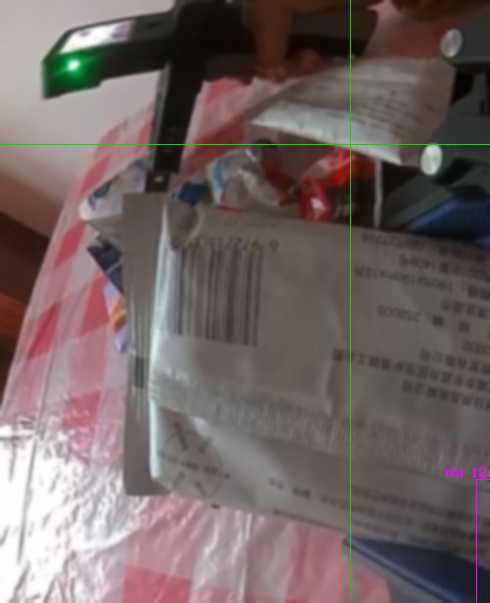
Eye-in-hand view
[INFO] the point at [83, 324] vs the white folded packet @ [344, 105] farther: The point at [83, 324]
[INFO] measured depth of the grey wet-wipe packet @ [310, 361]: 9.3 centimetres
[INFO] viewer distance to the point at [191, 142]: 37.8 centimetres
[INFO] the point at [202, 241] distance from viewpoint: 10.3 centimetres
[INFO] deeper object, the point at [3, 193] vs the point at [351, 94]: The point at [3, 193]
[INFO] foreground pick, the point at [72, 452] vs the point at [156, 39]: The point at [156, 39]
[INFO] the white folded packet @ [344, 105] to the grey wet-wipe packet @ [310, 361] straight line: 14.9 centimetres
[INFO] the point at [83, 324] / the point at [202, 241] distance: 28.4 centimetres
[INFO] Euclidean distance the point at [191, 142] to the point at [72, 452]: 28.1 centimetres
